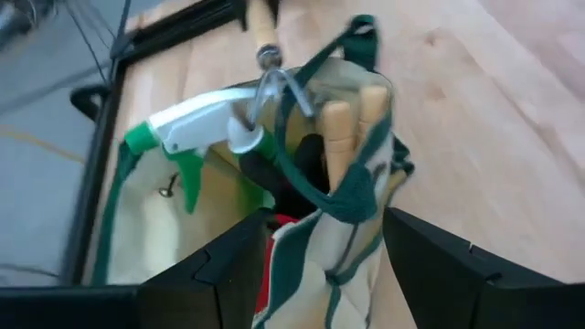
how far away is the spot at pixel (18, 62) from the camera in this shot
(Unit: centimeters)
It's 290.6 cm away.
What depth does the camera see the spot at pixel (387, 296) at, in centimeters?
23.3 cm or so.
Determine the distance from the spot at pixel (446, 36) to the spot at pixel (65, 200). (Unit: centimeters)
Straight line: 209.5 cm.
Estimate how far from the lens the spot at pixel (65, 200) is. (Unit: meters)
It's roughly 1.728 m from the lens.
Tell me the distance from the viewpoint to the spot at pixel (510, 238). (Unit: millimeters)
The spot at pixel (510, 238) sits about 226 mm away.
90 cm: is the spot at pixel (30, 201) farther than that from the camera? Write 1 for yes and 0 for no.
1
